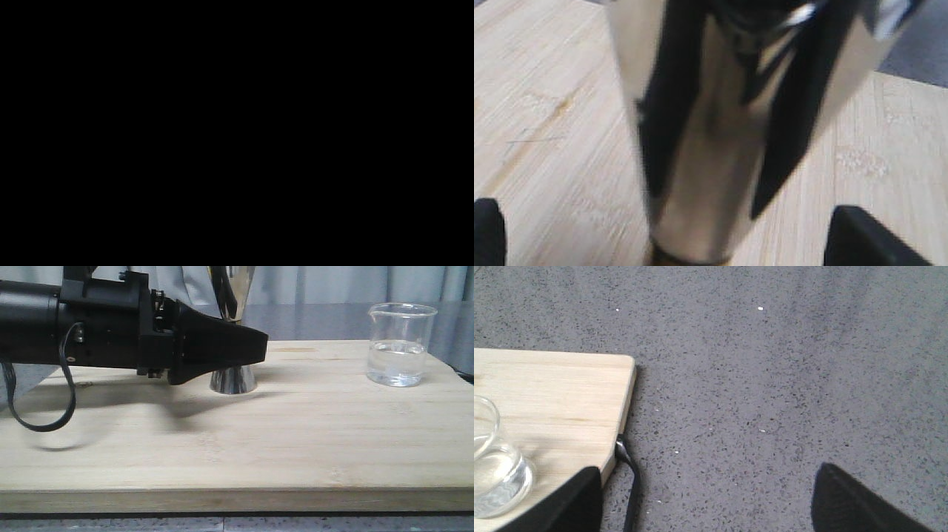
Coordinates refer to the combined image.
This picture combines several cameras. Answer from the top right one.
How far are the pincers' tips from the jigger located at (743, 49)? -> 0.066 m
